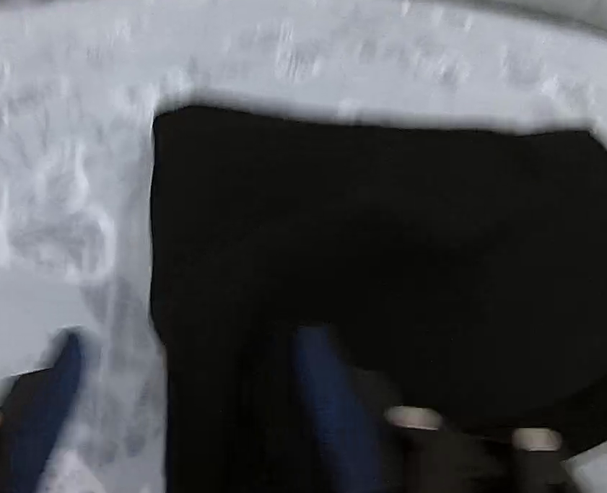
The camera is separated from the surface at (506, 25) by 56.1 cm.
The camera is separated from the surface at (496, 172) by 24.2 cm.
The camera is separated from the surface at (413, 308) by 18.8 cm.
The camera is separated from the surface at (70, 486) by 15.4 cm.
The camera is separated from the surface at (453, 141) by 25.6 cm.
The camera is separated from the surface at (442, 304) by 18.9 cm.
